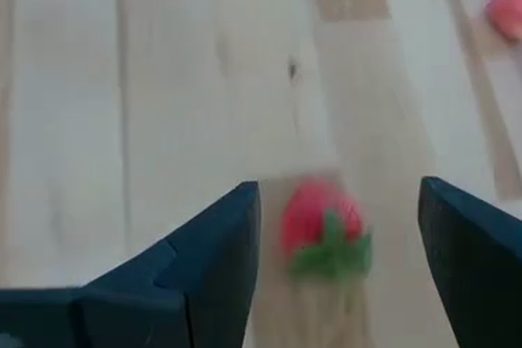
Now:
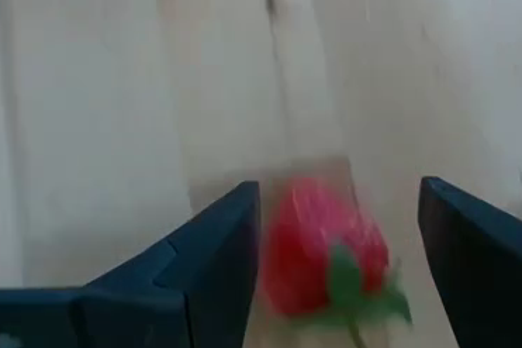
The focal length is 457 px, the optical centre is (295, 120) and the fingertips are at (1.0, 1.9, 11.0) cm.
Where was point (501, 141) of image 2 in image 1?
[445, 166]
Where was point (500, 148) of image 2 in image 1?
[444, 170]
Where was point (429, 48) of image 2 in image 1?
[397, 104]
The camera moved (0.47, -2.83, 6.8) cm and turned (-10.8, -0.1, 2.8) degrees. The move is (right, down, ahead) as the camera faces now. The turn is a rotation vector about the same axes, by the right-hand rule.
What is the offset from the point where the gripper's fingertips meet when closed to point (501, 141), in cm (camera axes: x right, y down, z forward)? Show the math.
In image 1: (445, 166)
Lens distortion: small
Corrected for the turn = (445, 166) rotated by (10.8, 0.1, -2.8) degrees = (446, 72)
Disparity in y = 72 − 141 = -69 px
Pixels from centre = 72 − 120 = -48 px
Depth = (focal length × move down − pixels from centre × move ahead) / disparity = (457 × (-2.83) − (-48) × 6.8) / (-69) = (-1293.31 − (-326.4)) / (-69) = -966.91 / (-69) = 14.0 cm
Right of the camera = (x − centre x) × depth / focal length = (501 − 295) × 14.0 / 457 = 6.3 cm
Down from the camera = (y − centre y) × depth / focal length = (141 − 120) × 14.0 / 457 = 0.6 cm
Offset = (right, down, depth) − fingertips = (6.3, 0.6, 14.0) − (1.0, 1.9, 11.0) = (5.3, -1.3, 3.0) cm
Would closing now pinch that exact spot? no
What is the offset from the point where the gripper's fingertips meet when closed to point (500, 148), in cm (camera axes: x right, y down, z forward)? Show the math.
In image 1: (444, 170)
Lens distortion: small
Corrected for the turn = (444, 170) rotated by (10.8, 0.1, -2.8) degrees = (445, 76)
Disparity in y = 76 − 148 = -72 px
Pixels from centre = 76 − 120 = -44 px
Depth = (focal length × move down − pixels from centre × move ahead) / disparity = (457 × (-2.83) − (-44) × 6.8) / (-72) = (-1293.31 − (-299.2)) / (-72) = -994.11 / (-72) = 13.8 cm
Right of the camera = (x − centre x) × depth / focal length = (500 − 295) × 13.8 / 457 = 6.2 cm
Down from the camera = (y − centre y) × depth / focal length = (148 − 120) × 13.8 / 457 = 0.8 cm
Offset = (right, down, depth) − fingertips = (6.2, 0.8, 13.8) − (1.0, 1.9, 11.0) = (5.2, -1.1, 2.8) cm
Would closing now pinch that exact spot? no
